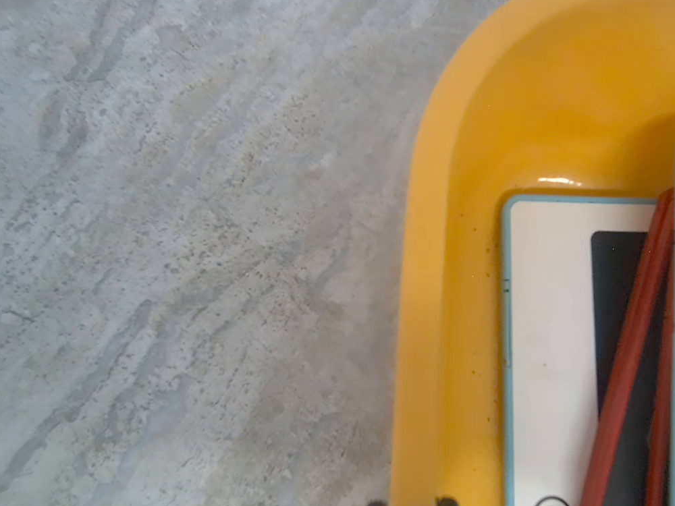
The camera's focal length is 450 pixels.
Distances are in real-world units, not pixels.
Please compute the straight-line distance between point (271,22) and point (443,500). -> About 0.161 m
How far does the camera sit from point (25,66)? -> About 0.188 m
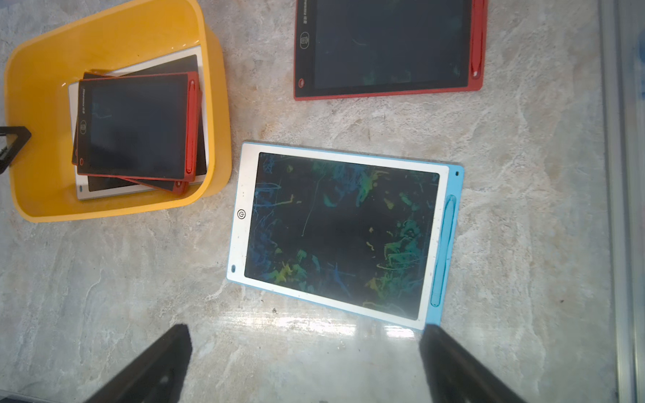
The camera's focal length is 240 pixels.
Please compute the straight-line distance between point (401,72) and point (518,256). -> About 0.236 m
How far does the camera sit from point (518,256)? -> About 0.284 m
